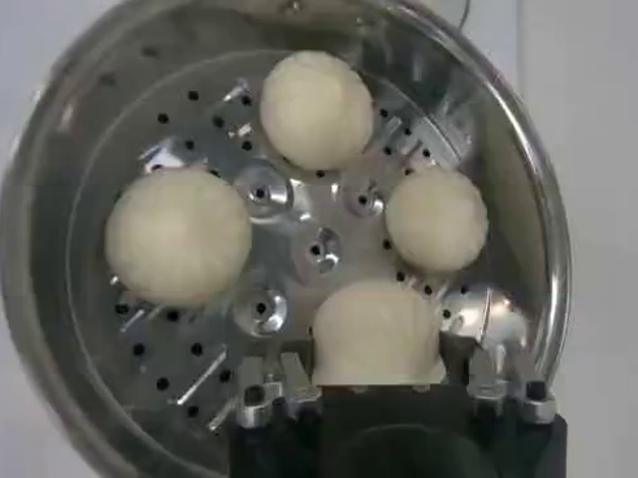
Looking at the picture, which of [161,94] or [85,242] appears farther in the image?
[161,94]

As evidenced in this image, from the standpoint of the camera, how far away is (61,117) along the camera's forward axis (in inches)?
7.49

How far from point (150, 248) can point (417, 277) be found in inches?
6.78

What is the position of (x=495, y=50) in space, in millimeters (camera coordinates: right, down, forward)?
(244, -260, 562)

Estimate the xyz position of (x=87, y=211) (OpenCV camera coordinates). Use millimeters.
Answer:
(-126, -15, 244)

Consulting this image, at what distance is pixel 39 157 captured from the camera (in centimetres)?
18.4

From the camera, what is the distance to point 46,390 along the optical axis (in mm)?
166

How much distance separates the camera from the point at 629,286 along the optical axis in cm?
54.1

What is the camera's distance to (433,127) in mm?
314

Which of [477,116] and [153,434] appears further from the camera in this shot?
[477,116]

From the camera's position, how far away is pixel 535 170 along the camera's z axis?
25.6 cm

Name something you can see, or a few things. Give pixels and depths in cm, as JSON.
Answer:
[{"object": "steamer", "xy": [60, 144], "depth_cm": 20.5}]

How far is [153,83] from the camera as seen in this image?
0.264 metres

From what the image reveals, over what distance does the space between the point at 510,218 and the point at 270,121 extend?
0.550 feet

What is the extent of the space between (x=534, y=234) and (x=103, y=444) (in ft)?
0.821

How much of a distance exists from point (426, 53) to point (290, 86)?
9.4 cm

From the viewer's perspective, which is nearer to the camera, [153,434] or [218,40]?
[153,434]

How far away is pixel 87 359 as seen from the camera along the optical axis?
0.225 m
